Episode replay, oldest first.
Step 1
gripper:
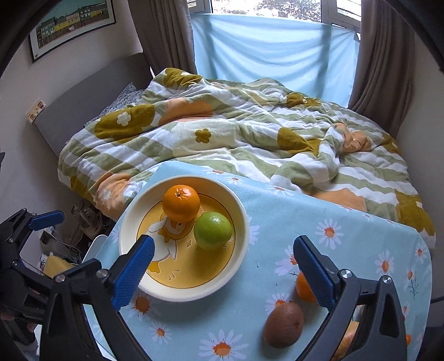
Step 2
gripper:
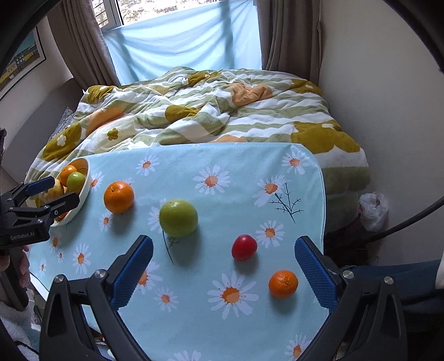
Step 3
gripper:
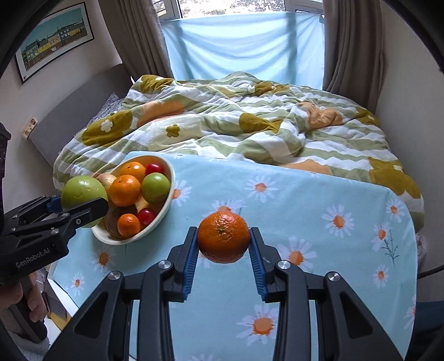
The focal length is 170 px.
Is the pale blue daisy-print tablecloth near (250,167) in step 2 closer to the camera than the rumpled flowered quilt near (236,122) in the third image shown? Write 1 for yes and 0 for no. 1
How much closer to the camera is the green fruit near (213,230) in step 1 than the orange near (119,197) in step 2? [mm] 37 mm
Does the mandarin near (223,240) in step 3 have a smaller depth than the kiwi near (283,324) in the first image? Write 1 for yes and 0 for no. 1
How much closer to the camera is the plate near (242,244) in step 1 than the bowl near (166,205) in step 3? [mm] 37 mm
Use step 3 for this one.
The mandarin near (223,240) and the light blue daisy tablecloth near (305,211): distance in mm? 197 mm
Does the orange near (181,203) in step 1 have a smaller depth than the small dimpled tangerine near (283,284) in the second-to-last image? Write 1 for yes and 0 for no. 0
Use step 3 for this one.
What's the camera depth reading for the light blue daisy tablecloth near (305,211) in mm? 247 mm
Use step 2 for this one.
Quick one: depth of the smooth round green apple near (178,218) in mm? 207 mm
